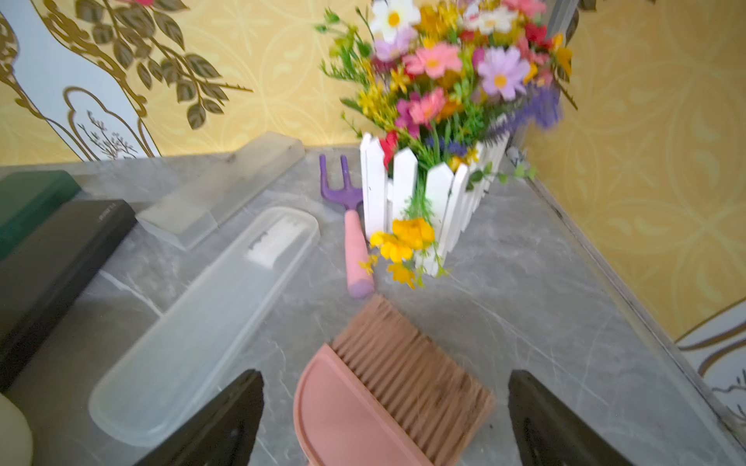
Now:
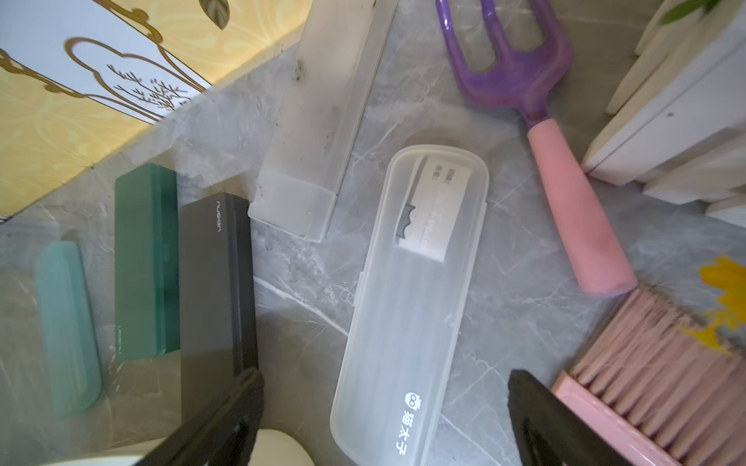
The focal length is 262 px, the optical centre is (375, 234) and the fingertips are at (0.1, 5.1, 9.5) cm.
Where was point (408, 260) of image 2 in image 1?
[250, 267]
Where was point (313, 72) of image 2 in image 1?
[239, 161]
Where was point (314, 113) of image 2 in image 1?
[228, 177]
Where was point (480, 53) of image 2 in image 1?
[337, 184]
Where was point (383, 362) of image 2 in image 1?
[186, 341]
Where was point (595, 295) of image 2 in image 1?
[357, 299]
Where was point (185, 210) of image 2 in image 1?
[74, 204]
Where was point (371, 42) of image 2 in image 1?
[280, 160]
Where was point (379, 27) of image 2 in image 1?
[288, 158]
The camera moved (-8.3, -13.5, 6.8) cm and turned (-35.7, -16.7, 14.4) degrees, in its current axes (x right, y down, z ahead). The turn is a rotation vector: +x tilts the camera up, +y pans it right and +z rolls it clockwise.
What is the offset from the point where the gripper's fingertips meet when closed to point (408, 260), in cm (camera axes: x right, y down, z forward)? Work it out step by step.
Match in image 1: (250, 267)
Lens distortion: small
With the camera's turn undone = (250, 267) rotated by (35.7, 16.7, -14.4) degrees = (320, 120)
Parallax in y = 120 - 260 = -140 px
Pixels from centre = 120 - 234 = -114 px
Depth = (focal length * move down - pixels from centre * move ahead) / parallax = (262 * (-13.5) - (-114) * 6.8) / (-140) = (-3537 - (-775.2)) / (-140) = -2761.8 / (-140) = 19.7 cm
Right of the camera = (x - centre x) * depth / focal length = (408 - 375) * 19.7 / 262 = 2.5 cm
Down from the camera = (y - centre y) * depth / focal length = (260 - 234) * 19.7 / 262 = 2.0 cm
From the fingertips = (right, down, depth) - fingertips = (2.5, 2.0, 19.7) - (0.1, 5.1, 9.5) = (2.4, -3.1, 10.2) cm
Between the fingers? no
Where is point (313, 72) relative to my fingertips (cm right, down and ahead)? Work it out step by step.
Match in image 1: (239, 161)
Lens distortion: small
With the camera's turn undone = (239, 161) rotated by (35.7, 16.7, -14.4) degrees = (251, -10)
Parallax in y = -10 - 72 = -82 px
Pixels from centre = -10 - 234 = -244 px
Depth = (focal length * move down - pixels from centre * move ahead) / parallax = (262 * (-13.5) - (-244) * 6.8) / (-82) = (-3537 - (-1659.2)) / (-82) = -1877.8 / (-82) = 22.9 cm
Right of the camera: about -5.5 cm
Down from the camera: about -13.2 cm
From the fingertips = (right, down, depth) - fingertips = (-5.5, -13.2, 22.9) - (0.1, 5.1, 9.5) = (-5.6, -18.3, 13.4) cm
Between the fingers? no
